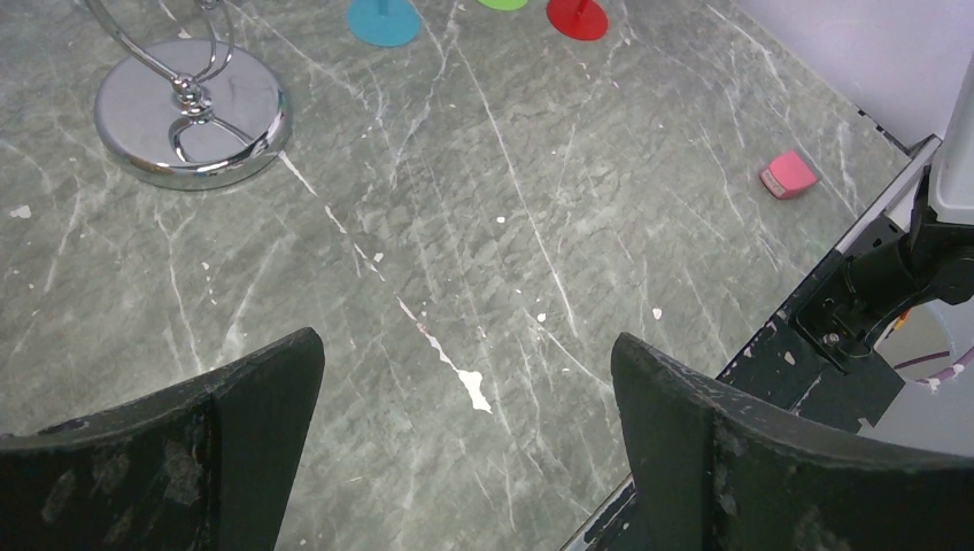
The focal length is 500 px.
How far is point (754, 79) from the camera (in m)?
0.59
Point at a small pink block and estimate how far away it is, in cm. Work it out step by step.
Location: (789, 177)
Edges: (771, 191), (804, 162)
Size in pixels = sqrt((804 - 771)^2 + (191 - 162)^2) = 44 px
Actual size: about 4.7 cm
Depth = focal length * actual size / size in pixels = 500 * 4.7 / 44 = 53.4 cm
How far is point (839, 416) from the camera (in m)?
0.42
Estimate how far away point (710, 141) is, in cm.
53.3
